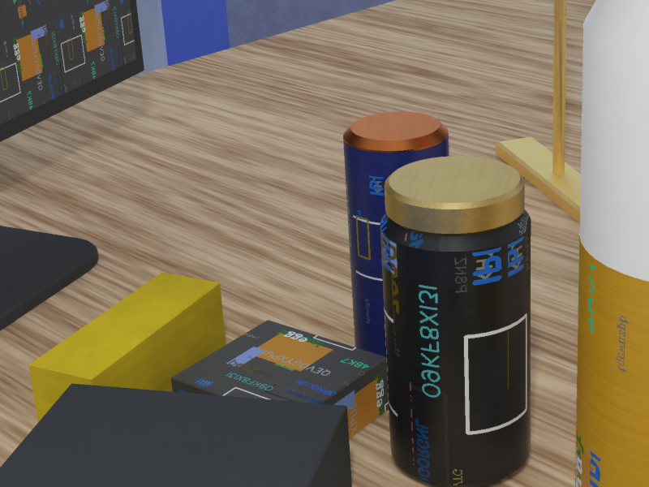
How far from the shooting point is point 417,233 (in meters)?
0.57

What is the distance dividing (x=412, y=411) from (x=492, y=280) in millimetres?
75

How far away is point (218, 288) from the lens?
719 mm

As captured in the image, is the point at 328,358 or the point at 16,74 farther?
the point at 16,74

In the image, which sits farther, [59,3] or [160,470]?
[59,3]

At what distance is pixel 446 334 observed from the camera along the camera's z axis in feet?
1.88

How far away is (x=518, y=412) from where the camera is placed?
0.60 meters

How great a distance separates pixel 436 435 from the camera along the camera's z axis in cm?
59.6

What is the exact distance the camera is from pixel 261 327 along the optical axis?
2.313 feet

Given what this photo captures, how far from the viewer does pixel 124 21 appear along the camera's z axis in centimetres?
99.2

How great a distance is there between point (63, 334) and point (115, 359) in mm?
144

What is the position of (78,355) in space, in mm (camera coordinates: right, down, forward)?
(-120, 55, 651)

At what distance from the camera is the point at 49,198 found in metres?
0.98

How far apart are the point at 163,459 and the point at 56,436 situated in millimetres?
54

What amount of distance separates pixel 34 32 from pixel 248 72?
14.82 inches

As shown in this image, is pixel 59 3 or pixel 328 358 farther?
pixel 59 3

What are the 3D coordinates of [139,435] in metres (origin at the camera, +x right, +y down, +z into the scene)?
(-0.080, 0.083, 0.576)

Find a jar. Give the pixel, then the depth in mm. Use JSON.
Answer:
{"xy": [457, 319], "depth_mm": 570}
